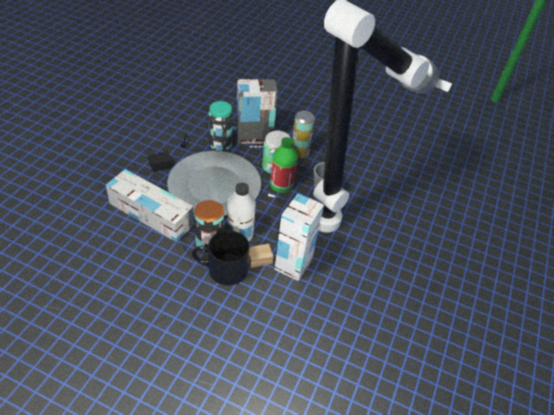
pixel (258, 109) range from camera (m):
1.4
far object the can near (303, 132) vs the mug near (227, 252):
can
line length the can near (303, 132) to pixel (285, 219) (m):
0.4
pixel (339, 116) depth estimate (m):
1.0
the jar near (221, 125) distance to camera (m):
1.4
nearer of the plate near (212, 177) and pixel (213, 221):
pixel (213, 221)
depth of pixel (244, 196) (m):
1.2
